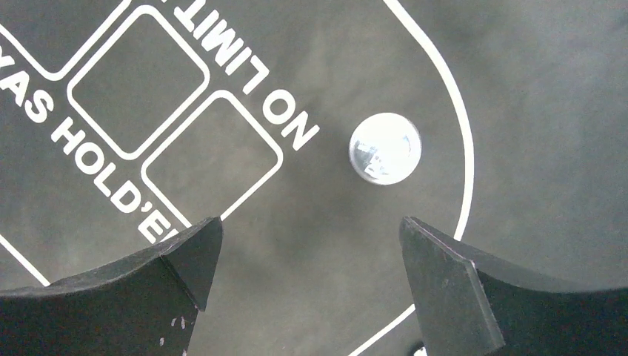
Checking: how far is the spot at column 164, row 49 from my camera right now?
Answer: around 0.228 m
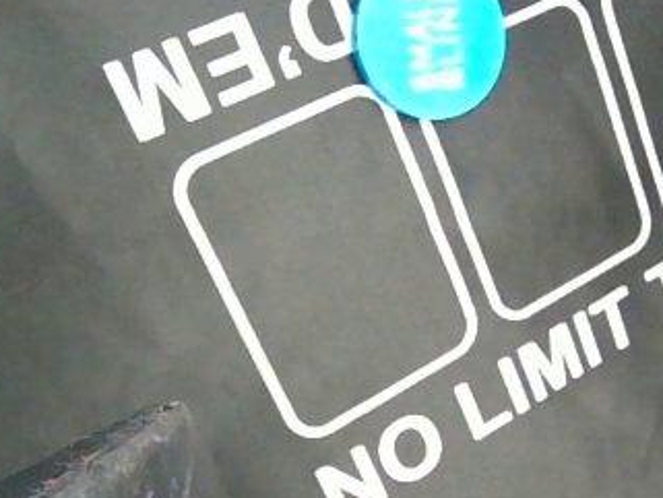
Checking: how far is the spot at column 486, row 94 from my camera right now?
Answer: around 0.284 m
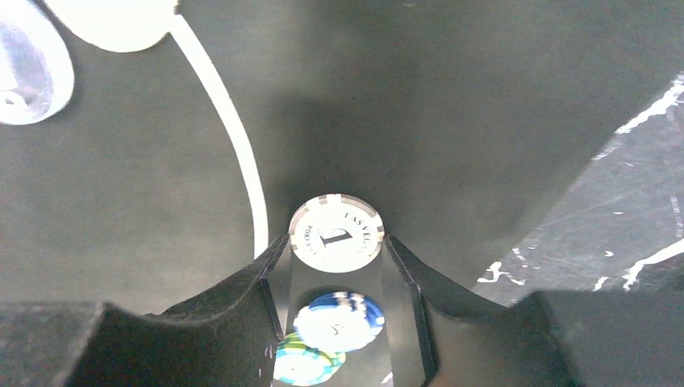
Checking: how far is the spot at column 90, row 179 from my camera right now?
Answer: around 0.146 m
